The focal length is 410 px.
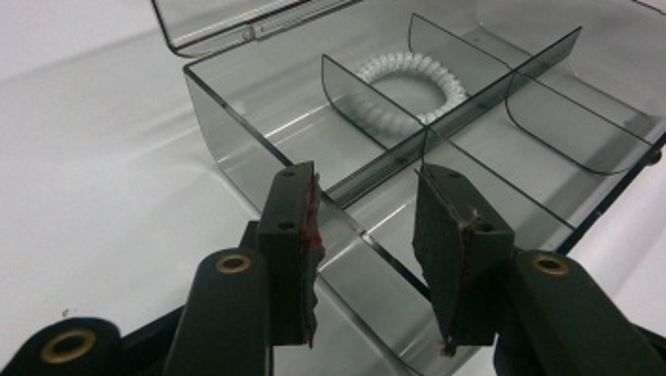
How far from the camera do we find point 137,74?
0.208m

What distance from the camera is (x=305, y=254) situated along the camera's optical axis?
75 mm

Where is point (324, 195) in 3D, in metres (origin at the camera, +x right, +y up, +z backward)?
(-0.002, -0.002, -0.092)

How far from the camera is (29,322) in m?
0.126

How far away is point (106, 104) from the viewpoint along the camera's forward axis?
0.192 meters

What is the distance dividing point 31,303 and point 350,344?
103 mm

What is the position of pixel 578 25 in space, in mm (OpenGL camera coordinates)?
(122, 81, -203)

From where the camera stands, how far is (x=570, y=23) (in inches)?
8.10

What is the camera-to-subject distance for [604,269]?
14.7 cm

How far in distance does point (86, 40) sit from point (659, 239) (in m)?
0.290

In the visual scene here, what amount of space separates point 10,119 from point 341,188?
0.159 m

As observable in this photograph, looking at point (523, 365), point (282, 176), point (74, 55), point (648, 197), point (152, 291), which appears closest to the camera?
point (523, 365)

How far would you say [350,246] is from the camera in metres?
0.105

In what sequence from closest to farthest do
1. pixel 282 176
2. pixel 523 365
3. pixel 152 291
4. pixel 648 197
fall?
1. pixel 523 365
2. pixel 282 176
3. pixel 152 291
4. pixel 648 197

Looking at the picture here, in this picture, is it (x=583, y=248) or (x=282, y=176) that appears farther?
(x=583, y=248)

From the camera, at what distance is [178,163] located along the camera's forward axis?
0.559 feet

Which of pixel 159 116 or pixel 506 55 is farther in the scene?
pixel 506 55

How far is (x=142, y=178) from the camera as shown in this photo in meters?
0.165

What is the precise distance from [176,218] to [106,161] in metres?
0.045

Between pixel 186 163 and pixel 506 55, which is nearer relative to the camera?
pixel 186 163

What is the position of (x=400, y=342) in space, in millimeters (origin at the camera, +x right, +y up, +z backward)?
(19, -43, -115)

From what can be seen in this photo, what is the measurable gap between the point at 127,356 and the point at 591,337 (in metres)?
0.064
